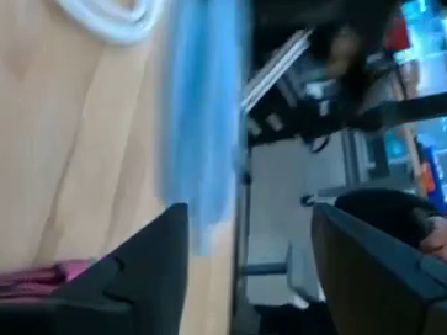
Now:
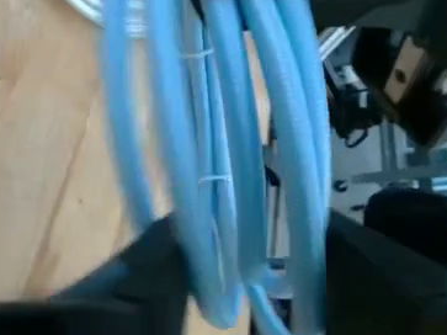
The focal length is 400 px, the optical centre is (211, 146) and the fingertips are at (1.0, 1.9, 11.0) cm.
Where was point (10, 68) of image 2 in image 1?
[18, 63]
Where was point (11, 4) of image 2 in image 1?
[18, 7]
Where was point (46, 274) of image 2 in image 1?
[52, 244]
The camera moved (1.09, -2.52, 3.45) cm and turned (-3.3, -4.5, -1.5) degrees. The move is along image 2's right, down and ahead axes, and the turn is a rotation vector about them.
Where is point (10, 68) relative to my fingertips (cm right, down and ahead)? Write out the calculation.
Match in image 1: (18, 63)
Lens distortion: small
Corrected for the turn = (18, 63) rotated by (3.3, 4.5, 1.5) degrees = (56, 37)
Disparity in x = 56 - 10 = 46 px
Pixels from centre = 56 - 211 = -155 px
Depth = (focal length · move right - pixels from centre · move ahead) / disparity = (400 · 1.09 - (-155) · 3.45) / 46 = (436 - (-534.75)) / 46 = 970.75 / 46 = 21.1 cm
Right of the camera = (x - centre x) · depth / focal length = (10 - 211) · 21.1 / 400 = -10.6 cm
Down from the camera = (y - centre y) · depth / focal length = (68 - 146) · 21.1 / 400 = -4.1 cm
From the fingertips = (right, down, depth) - fingertips = (-10.6, -4.1, 21.1) - (1.0, 1.9, 11.0) = (-11.6, -6.0, 10.1) cm
Between the fingers? no
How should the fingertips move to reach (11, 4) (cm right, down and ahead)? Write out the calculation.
Match in image 1: (18, 7)
Lens distortion: small
Corrected for the turn = (18, 7) rotated by (3.3, 4.5, 1.5) degrees = (56, -19)
Disparity in x = 56 - 11 = 45 px
Pixels from centre = 56 - 211 = -155 px
Depth = (focal length · move right - pixels from centre · move ahead) / disparity = (400 · 1.09 - (-155) · 3.45) / 45 = (436 - (-534.75)) / 45 = 970.75 / 45 = 21.6 cm
Right of the camera ≈ -10.9 cm
Down from the camera ≈ -7.8 cm
From the fingertips = (right, down, depth) - fingertips = (-10.9, -7.8, 21.6) - (1.0, 1.9, 11.0) = (-11.9, -9.7, 10.6) cm
Between the fingers? no
